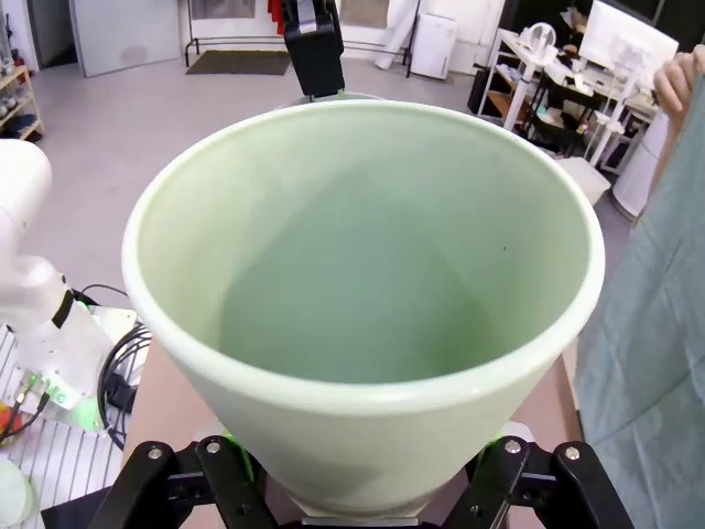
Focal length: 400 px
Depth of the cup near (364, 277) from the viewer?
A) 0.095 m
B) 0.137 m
B
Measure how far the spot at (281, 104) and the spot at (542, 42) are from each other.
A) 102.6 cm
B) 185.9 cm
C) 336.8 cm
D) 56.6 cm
B
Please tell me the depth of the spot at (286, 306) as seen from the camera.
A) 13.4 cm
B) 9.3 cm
A
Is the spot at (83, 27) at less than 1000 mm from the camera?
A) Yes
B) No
B
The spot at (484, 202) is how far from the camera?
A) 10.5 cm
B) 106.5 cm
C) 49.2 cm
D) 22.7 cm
A
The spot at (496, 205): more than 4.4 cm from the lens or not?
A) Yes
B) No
A
